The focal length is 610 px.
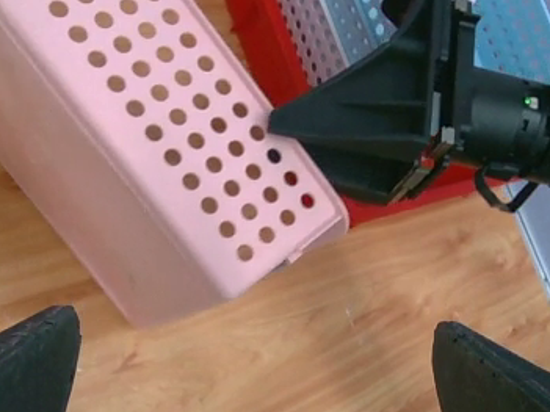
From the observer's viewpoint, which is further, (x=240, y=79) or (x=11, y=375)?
(x=240, y=79)

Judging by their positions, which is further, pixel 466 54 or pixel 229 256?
pixel 466 54

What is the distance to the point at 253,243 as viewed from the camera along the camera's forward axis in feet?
0.980

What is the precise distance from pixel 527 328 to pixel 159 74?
55.9 cm

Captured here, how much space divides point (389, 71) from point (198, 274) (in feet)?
0.486

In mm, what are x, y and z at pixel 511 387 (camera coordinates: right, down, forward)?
(40, 30, 101)

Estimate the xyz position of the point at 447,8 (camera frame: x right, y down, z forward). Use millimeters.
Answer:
(93, -106, 341)

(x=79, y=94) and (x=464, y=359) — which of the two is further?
(x=79, y=94)

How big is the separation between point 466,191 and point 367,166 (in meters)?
0.358

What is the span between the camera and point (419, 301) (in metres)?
0.621

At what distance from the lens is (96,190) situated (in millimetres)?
333

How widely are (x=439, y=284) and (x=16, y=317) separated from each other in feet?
1.377

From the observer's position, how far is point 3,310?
1.370ft

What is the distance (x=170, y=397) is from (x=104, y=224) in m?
0.170

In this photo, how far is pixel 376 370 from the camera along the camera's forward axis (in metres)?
0.566

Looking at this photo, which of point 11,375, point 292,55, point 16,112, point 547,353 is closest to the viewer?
point 11,375

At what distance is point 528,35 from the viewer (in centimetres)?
62.7

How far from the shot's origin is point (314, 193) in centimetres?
31.8

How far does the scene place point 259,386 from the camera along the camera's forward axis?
498mm

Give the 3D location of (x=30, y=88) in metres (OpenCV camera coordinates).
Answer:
(-0.123, -0.059, 0.309)

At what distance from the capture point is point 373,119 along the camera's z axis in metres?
0.322

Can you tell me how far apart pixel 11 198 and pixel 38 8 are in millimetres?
202

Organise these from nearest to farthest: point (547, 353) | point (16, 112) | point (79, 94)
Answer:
point (79, 94)
point (16, 112)
point (547, 353)
